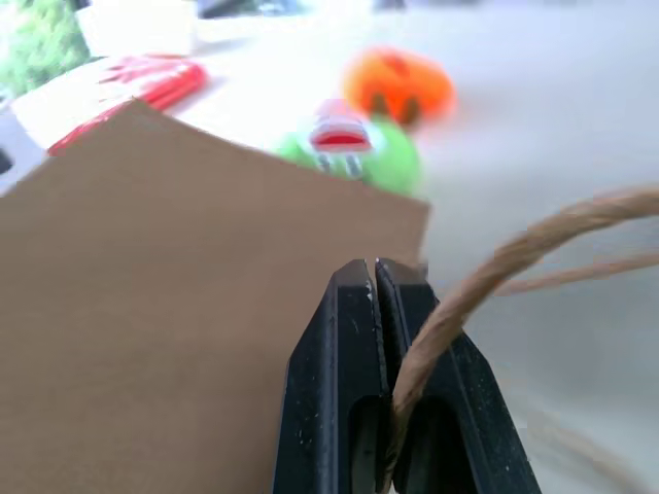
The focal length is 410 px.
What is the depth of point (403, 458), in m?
0.062
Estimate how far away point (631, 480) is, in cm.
14.1
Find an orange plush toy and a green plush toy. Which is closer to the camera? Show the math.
Orange plush toy: pixel (392, 82), depth ~ 31.9 cm
Green plush toy: pixel (348, 146), depth ~ 25.0 cm
Depths: 25.0 < 31.9
Closer: green plush toy
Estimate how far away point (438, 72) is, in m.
0.333
